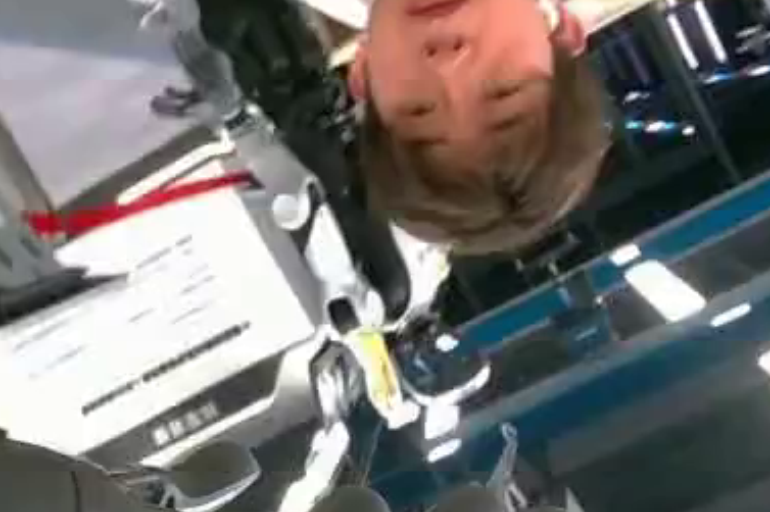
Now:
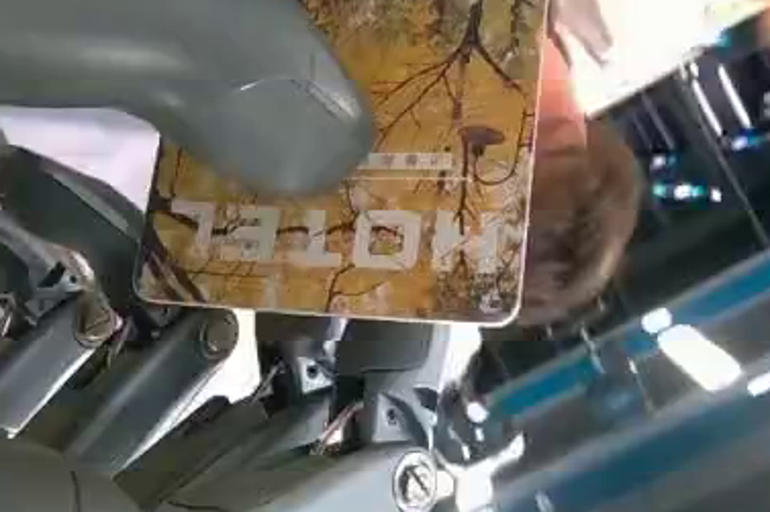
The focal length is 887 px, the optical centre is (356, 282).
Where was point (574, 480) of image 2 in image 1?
[539, 410]
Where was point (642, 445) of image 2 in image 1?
[606, 376]
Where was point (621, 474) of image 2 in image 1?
[585, 404]
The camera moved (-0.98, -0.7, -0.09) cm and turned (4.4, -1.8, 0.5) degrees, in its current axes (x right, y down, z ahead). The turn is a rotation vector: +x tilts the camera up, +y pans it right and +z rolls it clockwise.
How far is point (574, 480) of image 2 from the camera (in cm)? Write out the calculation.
Same point in image 1: (539, 410)
Lens distortion: small
Without the rotation = (539, 410) rotated by (-4.4, 1.8, -0.5) degrees = (573, 480)
Parallax in x = 573 - 574 = -1 px, too small to triangulate
Depth by eye: about 398.3 cm
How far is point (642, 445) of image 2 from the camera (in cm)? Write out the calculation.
Same point in image 1: (606, 376)
Lens distortion: small
Without the rotation = (606, 376) rotated by (-4.4, 1.8, -0.5) degrees = (640, 444)
Parallax in x = 640 - 642 = -2 px, too small to triangulate
Depth by eye: about 392.0 cm
